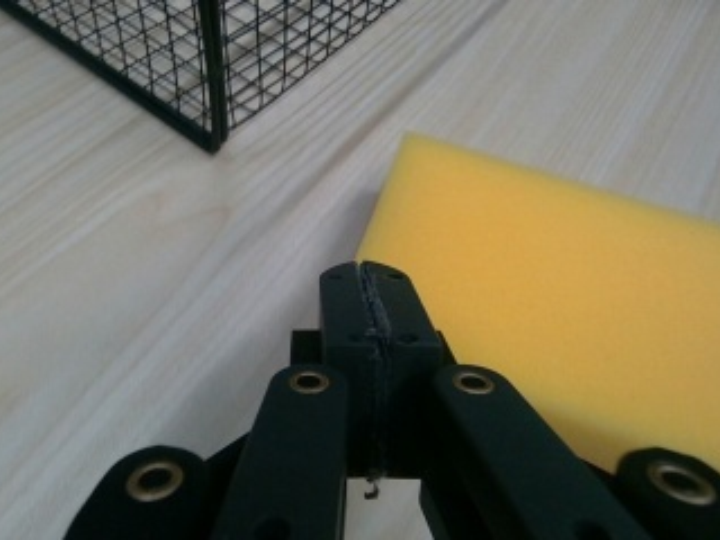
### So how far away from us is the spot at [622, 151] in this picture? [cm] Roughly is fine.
It's roughly 20 centimeters from the lens.

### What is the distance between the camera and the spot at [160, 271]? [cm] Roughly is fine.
The spot at [160, 271] sits about 14 centimeters away.

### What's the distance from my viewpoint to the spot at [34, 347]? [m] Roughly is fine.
The depth is 0.13 meters.

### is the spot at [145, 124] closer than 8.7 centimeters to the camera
no

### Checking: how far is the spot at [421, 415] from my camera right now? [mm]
The depth is 78 millimeters.

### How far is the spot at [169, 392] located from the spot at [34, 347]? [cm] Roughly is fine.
Roughly 4 centimeters.

